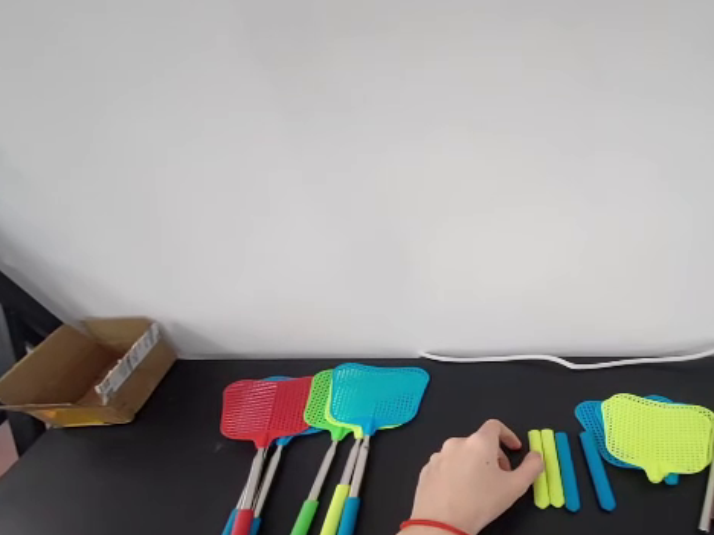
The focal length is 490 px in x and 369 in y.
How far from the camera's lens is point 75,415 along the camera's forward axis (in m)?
0.59

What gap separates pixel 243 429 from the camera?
20.03 inches

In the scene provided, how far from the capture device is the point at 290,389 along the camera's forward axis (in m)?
0.56

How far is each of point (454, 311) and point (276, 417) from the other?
23.9 cm

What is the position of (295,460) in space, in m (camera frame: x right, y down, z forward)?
(-0.060, 0.251, 0.473)

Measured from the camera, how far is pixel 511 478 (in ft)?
1.12

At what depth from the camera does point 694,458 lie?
348 millimetres

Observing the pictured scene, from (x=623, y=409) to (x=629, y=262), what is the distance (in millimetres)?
196

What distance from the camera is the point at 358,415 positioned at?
0.49 m

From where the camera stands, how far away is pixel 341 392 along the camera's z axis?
0.53m

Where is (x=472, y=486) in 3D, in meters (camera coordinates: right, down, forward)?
(0.082, 0.217, 0.326)

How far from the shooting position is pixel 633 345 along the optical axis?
48.4 centimetres

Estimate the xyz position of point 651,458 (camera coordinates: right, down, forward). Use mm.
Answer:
(254, 221, 352)

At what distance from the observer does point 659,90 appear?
0.37 m

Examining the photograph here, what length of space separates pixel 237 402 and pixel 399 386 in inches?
6.81

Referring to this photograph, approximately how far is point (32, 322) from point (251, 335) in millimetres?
225
